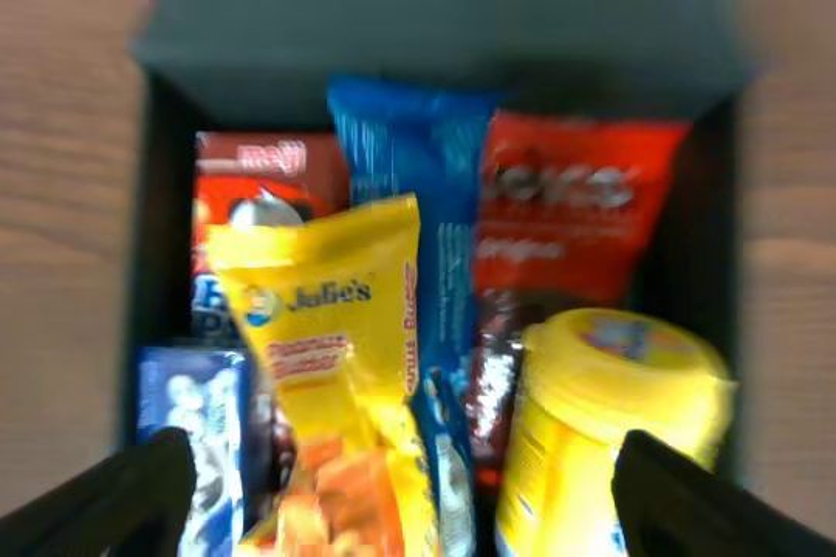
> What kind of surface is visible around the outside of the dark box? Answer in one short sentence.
It is a brown surface with a wood grain look.
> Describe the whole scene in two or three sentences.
A dark open box holds a mix of brightly coloured packaged items seen from above. Among them are a yellow Julie's packet, a long blue packet, a red packet, a meiji package, a small blue and white package and a yellow tub with a lid. Two dark gripper fingers show at the lower edges of the view.
> Which way is the red packet at x=567, y=201, left or right of the gripper jaws? Reply in plain English.
For the red packet at x=567, y=201, it's right.
> How much more forward travel do the fingers need to be level with the red packet at x=567, y=201? Reply in plain English.
110mm in the pointing direction.
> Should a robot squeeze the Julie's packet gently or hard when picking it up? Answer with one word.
Gently
> What's the distance from my viewpoint to the point at x=188, y=410? Reply in plain English.
Estimated at 152mm.
> How should I move, left or right, to get my gripper in line with the point at x=188, y=410? Reply in plain English.
Pretty sure it's left.
